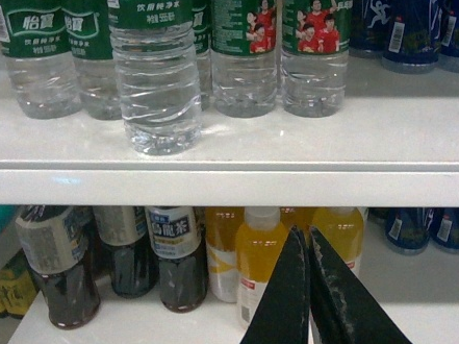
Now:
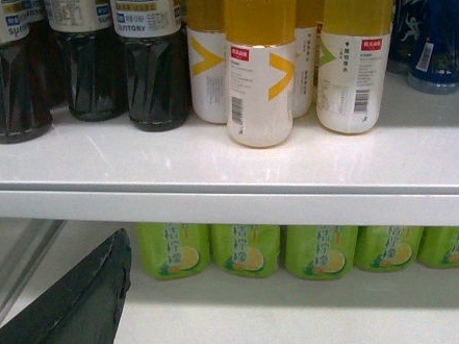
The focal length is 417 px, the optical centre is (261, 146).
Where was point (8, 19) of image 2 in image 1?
[73, 251]
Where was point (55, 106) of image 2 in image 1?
[99, 278]
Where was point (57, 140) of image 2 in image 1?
[106, 323]
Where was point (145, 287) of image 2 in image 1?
out of view
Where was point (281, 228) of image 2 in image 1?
out of view
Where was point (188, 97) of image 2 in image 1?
[206, 282]
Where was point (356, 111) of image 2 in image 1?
hidden
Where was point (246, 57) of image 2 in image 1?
[251, 285]
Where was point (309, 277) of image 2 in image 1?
out of view
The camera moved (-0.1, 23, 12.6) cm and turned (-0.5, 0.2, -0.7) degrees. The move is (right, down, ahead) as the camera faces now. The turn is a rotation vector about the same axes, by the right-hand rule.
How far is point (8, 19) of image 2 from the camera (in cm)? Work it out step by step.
Match in image 1: (73, 251)
Lens distortion: small
With the camera's turn undone = (73, 251) rotated by (0.5, -0.2, 0.7) degrees = (70, 245)
Disparity in y = 245 - 19 = 226 px
Pixels from centre = 245 - 146 = 99 px
Depth = (focal length × move down - pixels from centre × move ahead) / disparity = (417 × 23 - 99 × 12.6) / 226 = (9591 - 1247.4) / 226 = 8343.6 / 226 = 36.9 cm
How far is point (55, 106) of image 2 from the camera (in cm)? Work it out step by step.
Match in image 1: (99, 278)
Lens distortion: small
With the camera's turn undone = (99, 278) rotated by (0.5, -0.2, 0.7) degrees = (96, 272)
Disparity in y = 272 - 106 = 166 px
Pixels from centre = 272 - 146 = 126 px
Depth = (focal length × move down - pixels from centre × move ahead) / disparity = (417 × 23 - 126 × 12.6) / 166 = (9591 - 1587.6) / 166 = 8003.4 / 166 = 48.2 cm
